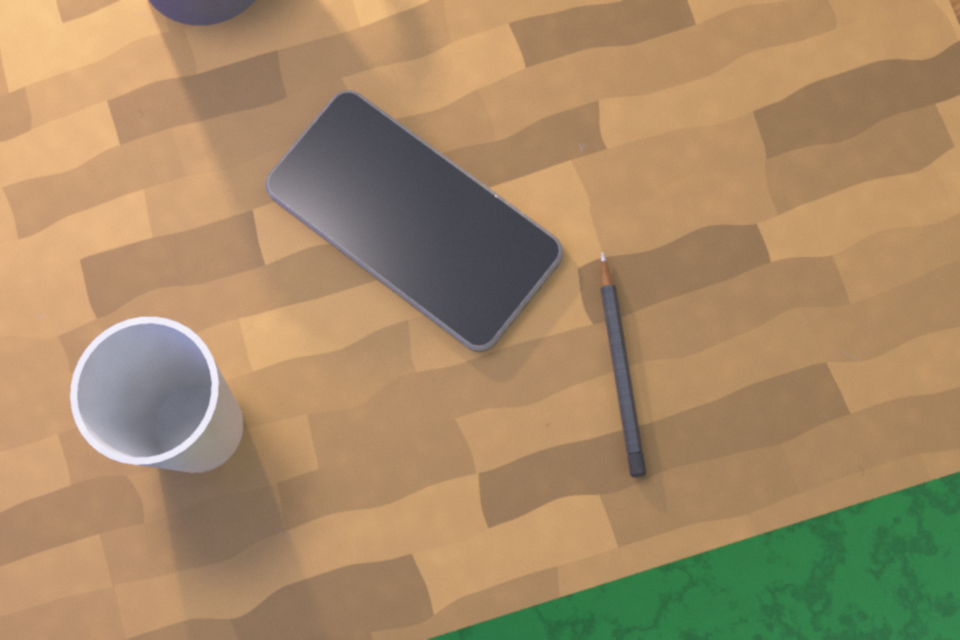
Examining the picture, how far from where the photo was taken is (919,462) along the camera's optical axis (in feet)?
2.526

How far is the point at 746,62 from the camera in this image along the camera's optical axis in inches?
32.57

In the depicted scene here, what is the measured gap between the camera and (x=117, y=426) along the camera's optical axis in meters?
0.748

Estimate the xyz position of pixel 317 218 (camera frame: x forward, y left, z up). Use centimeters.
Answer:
(81.5, 8.5, 5.3)

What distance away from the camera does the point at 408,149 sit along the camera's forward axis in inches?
32.31

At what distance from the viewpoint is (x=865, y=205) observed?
80.4 centimetres

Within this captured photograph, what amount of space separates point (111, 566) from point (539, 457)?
22.4cm

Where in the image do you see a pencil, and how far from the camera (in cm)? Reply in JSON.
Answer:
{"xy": [621, 373], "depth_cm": 78.4}

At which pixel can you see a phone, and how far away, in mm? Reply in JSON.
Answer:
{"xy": [414, 220], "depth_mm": 811}

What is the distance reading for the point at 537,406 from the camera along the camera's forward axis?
79.1 centimetres

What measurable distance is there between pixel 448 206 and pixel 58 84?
230 mm

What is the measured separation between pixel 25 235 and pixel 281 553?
224 millimetres

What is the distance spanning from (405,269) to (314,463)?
0.362ft

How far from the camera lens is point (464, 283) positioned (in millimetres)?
801

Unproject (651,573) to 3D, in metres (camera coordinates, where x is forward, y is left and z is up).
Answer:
(1.446, -0.160, -0.236)

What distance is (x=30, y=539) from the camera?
0.794 meters

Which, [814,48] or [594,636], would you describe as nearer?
[814,48]

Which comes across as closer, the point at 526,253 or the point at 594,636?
the point at 526,253
